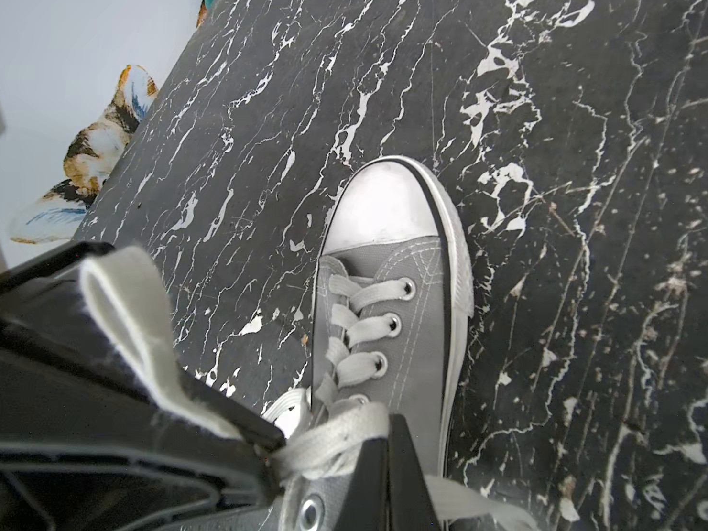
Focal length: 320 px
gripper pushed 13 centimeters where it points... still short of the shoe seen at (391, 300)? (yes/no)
no
